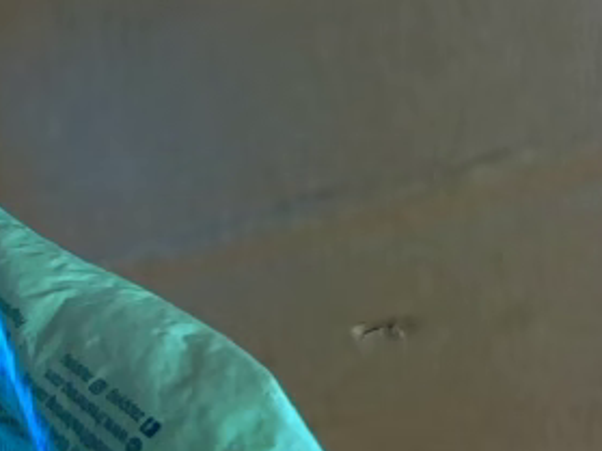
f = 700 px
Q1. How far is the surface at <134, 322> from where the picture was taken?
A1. 8.3 centimetres

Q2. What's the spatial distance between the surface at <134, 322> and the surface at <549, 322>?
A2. 15.9 centimetres

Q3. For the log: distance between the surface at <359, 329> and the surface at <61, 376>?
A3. 15.2 centimetres

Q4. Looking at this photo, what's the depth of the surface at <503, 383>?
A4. 22.3 centimetres

